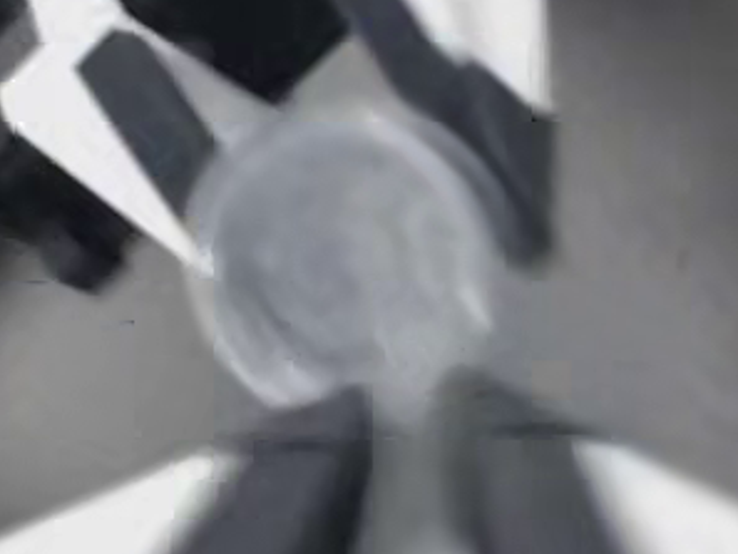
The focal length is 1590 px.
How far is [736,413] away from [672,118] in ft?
0.315

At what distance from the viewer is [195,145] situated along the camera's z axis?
20.4 cm

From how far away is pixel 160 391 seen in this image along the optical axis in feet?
1.742

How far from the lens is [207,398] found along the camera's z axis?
1.665ft

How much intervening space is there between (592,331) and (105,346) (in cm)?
23.1

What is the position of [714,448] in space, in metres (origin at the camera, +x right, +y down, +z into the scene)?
(0.077, 0.038, 0.353)

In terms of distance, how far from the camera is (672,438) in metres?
0.363

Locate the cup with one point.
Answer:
(336,267)

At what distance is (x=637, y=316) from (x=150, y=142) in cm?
20.8

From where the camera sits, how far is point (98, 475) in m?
0.535

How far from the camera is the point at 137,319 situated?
56.5 cm

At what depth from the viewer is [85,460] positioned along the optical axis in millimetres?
545

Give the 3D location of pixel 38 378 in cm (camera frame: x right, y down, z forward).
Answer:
(-12.5, 3.8, 59.7)

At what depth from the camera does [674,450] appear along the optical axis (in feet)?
1.184
